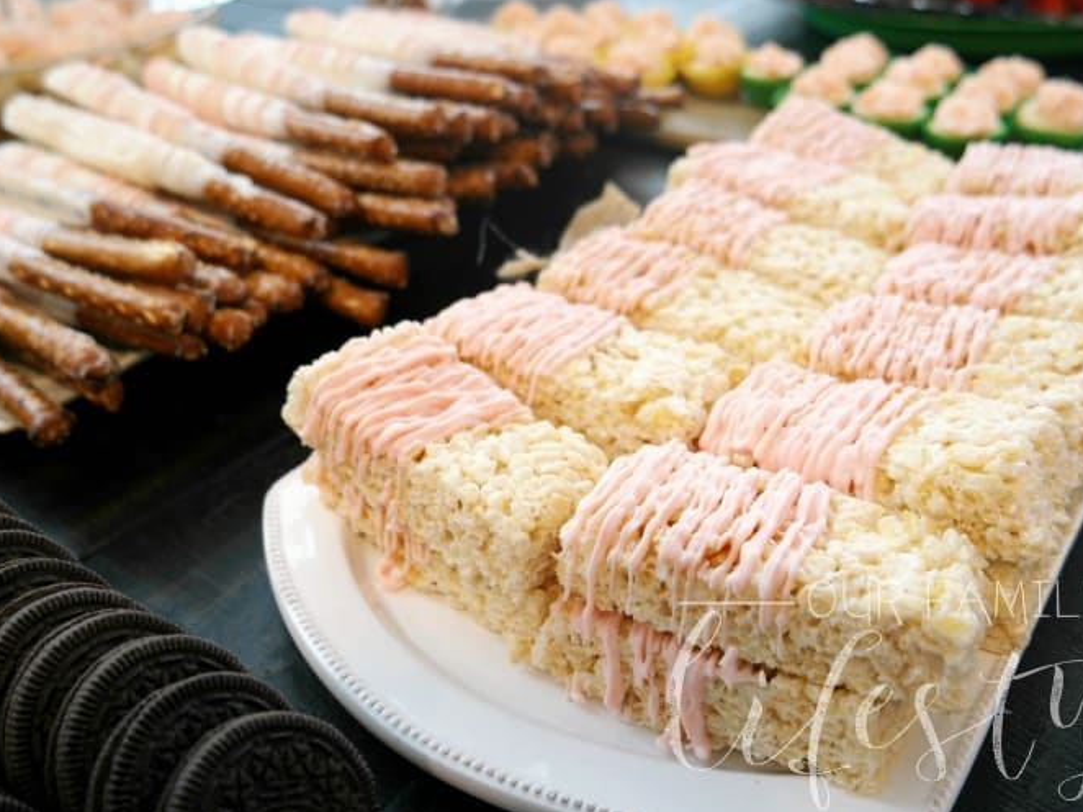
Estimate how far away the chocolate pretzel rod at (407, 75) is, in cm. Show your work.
Edges: (282, 54), (534, 103)
True span ≈ 14.2 cm
Span in the image = √((534 - 282)² + (103 - 54)²) = 257 px
Focal length ≈ 980 px
Distance from the camera = focal length × true span / span in the image = 980 × 14.2 / 257 = 54.1 cm
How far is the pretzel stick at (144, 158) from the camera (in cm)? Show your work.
Edges: (2, 109), (328, 226)
True span ≈ 14.8 cm
Span in the image = √((328 - 2)² + (226 - 109)²) = 346 px
Distance from the camera = focal length × true span / span in the image = 980 × 14.8 / 346 = 41.9 cm
